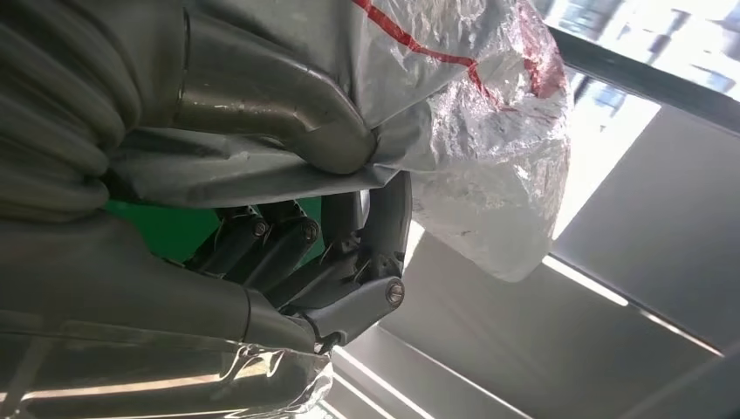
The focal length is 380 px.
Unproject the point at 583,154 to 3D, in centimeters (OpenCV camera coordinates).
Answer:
(135.8, -37.7, 236.1)

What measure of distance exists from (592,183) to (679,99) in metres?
0.62

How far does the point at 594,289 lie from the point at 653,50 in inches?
57.56

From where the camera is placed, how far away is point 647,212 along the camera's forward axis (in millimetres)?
2242

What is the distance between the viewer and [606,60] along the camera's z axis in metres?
2.17

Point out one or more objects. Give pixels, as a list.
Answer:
- bag (472, 130)

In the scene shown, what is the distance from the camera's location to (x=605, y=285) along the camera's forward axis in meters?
2.47

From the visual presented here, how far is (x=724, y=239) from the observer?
2.06 metres

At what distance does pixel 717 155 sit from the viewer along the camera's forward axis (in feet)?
6.52

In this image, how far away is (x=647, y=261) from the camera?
7.567 ft

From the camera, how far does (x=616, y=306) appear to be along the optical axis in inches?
95.28

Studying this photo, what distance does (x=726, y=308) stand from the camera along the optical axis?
84.61 inches

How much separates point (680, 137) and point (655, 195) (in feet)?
1.12

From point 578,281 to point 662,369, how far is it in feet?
2.39

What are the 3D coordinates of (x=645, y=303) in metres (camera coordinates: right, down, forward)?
(1.765, 0.567, 2.373)
